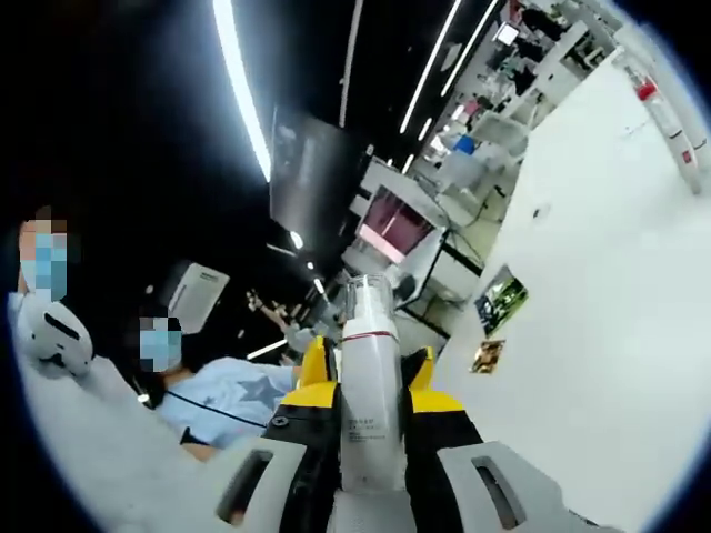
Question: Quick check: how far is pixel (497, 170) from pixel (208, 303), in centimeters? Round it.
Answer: 367 cm.

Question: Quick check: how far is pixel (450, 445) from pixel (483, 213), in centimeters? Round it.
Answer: 334 cm.

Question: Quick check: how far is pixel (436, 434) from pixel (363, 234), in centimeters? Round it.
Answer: 91 cm.

